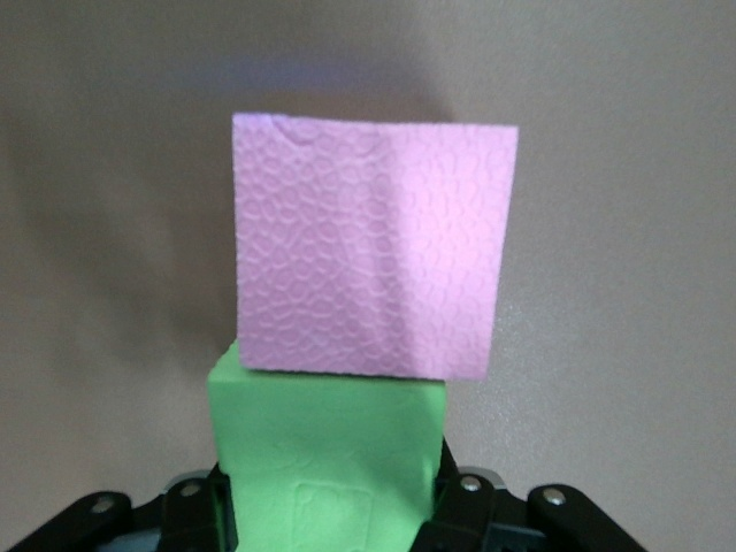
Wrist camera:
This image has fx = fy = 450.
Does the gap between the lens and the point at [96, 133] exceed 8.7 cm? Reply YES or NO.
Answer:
YES
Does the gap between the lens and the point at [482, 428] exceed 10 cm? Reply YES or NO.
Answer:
YES
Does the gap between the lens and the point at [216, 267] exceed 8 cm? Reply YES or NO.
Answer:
YES
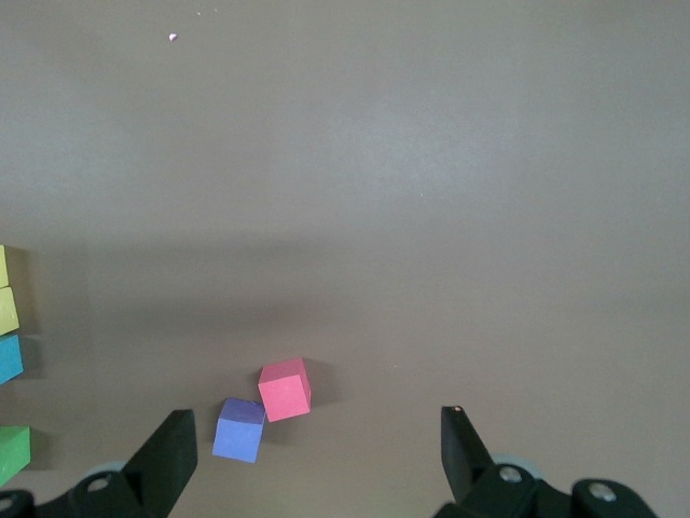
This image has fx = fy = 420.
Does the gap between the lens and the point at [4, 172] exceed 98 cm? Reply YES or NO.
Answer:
NO
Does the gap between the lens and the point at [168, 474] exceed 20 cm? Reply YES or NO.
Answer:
NO
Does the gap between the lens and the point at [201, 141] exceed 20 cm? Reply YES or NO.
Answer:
YES
